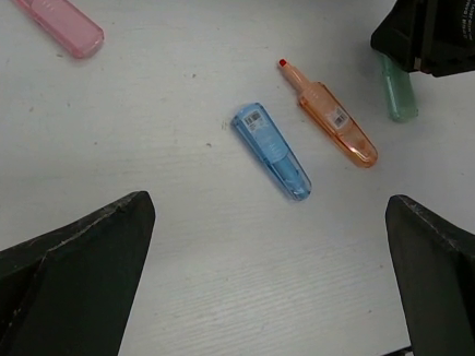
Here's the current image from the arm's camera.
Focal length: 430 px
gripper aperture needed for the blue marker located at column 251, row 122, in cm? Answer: 2.4
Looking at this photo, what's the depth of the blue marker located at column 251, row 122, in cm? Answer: 32.9
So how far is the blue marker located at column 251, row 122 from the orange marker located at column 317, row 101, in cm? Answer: 6.0
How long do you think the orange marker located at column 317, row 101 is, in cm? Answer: 11.7
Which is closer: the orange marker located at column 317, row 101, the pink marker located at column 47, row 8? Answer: pink marker
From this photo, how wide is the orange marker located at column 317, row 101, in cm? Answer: 2.4
